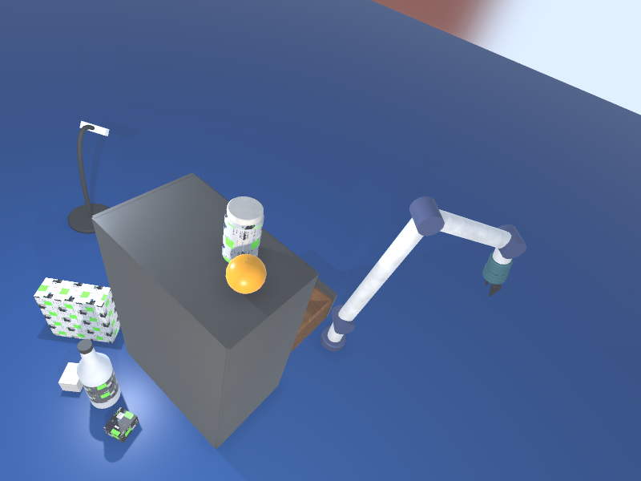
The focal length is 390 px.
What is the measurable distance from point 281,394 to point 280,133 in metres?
1.50

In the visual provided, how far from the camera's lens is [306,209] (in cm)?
185.5

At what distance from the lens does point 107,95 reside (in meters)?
2.11

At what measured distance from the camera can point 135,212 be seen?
0.83 metres

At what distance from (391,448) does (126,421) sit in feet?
2.53

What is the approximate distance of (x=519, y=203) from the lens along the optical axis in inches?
91.74

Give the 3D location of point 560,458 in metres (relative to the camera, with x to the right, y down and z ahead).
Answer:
(0.804, 0.729, 1.305)

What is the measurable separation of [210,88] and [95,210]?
121.3 cm

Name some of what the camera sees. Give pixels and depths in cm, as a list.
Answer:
- jar [242,228]: 71.5 cm
- box [121,425]: 103.5 cm
- bottle [97,376]: 96.5 cm
- block [70,378]: 107.7 cm

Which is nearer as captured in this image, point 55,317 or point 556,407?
point 55,317

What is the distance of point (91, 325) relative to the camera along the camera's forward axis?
3.765 feet

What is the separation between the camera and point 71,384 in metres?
1.07

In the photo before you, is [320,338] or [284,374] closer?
[284,374]

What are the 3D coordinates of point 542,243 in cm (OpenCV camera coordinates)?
(120.5, 1.5, 210.9)

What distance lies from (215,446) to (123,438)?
240 mm

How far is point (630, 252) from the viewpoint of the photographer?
2240 millimetres

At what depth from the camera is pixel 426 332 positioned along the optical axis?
1.53 metres

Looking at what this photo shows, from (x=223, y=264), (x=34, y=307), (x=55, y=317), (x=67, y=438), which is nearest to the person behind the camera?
(x=223, y=264)
